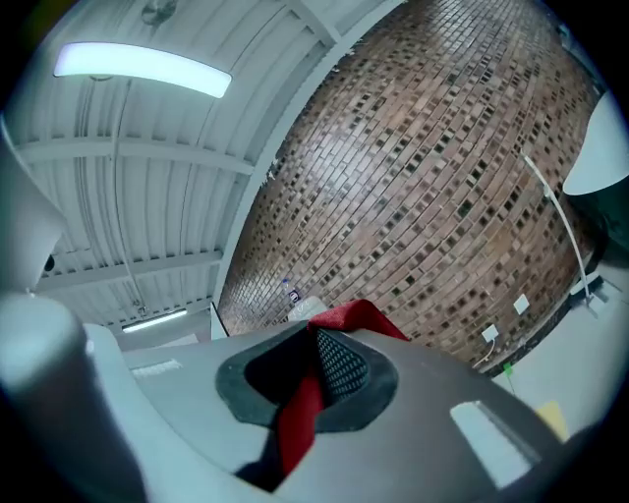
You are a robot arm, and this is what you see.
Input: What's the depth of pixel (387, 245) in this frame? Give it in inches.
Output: 32.3 inches
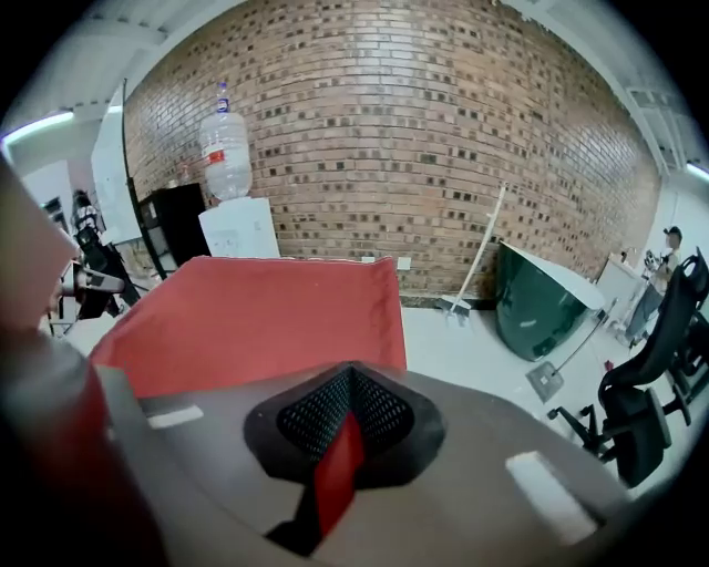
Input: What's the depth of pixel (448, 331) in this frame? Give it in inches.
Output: 42.9 inches
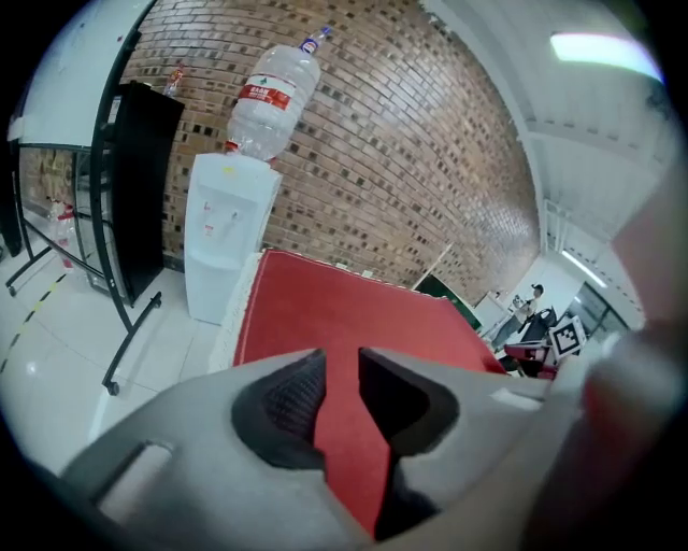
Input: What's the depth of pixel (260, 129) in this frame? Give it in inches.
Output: 16.8 inches
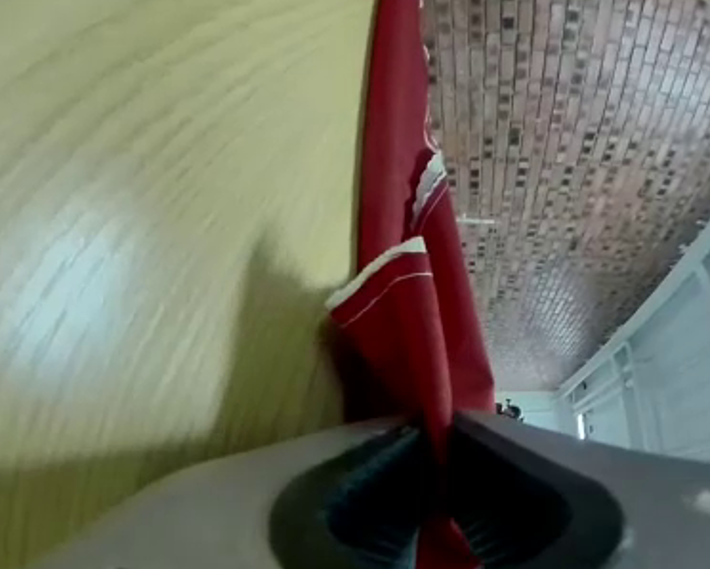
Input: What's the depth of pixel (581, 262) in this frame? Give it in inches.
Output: 61.7 inches
